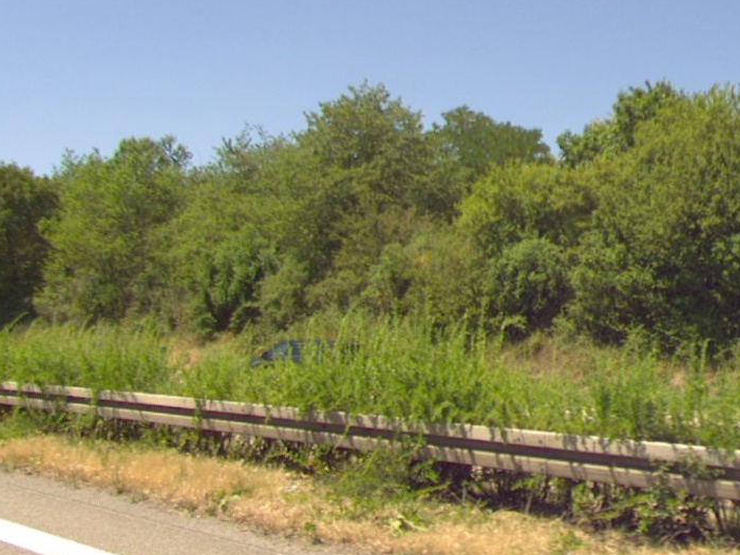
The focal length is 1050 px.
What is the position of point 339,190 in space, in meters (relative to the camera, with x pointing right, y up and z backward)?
(-1.31, 4.08, -51.72)

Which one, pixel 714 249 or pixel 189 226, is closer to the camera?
pixel 714 249

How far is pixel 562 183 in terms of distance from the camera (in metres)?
37.4

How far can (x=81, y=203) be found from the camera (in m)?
67.8

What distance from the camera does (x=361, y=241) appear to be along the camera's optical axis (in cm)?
4858

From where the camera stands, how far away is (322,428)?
31.5 feet

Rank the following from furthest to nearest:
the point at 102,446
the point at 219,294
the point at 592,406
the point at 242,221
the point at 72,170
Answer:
1. the point at 72,170
2. the point at 242,221
3. the point at 219,294
4. the point at 102,446
5. the point at 592,406

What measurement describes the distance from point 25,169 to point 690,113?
189 feet

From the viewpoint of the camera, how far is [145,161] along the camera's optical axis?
6612 cm

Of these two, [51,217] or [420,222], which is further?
[51,217]

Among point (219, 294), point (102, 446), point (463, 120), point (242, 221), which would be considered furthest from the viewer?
point (463, 120)

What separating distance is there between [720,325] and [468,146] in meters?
29.7

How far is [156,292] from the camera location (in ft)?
207

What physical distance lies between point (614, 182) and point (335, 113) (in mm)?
21456

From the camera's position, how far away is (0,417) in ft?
50.1

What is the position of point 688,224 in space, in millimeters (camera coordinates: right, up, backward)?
(10111, 1661, -32413)

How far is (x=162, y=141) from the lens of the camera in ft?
233

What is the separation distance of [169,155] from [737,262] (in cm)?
4729

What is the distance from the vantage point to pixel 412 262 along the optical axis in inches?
1704

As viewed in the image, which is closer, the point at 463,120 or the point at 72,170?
the point at 463,120

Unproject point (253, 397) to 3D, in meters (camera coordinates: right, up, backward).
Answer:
(-1.09, -1.14, -10.53)

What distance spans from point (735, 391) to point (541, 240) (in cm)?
3308

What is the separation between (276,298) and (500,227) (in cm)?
1398
